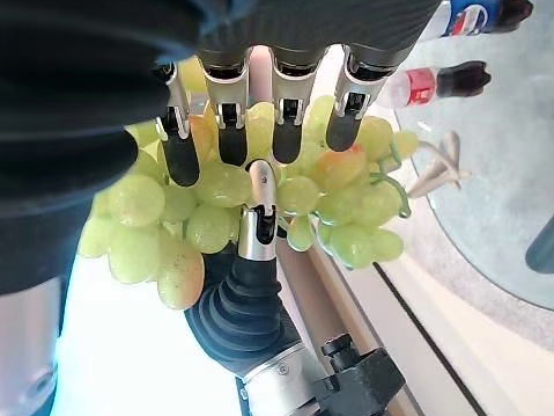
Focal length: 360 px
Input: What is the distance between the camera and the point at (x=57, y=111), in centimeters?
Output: The point at (x=57, y=111) sits about 5 centimeters away.
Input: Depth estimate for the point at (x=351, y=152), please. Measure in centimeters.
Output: Maybe 19 centimeters.
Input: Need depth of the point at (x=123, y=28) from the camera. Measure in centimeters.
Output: About 5 centimeters from the camera.
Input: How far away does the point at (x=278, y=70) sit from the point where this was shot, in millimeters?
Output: Maybe 140 millimeters.
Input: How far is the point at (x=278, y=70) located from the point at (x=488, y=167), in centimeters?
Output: About 65 centimeters.
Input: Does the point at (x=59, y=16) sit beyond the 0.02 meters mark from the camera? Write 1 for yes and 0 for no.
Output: 1
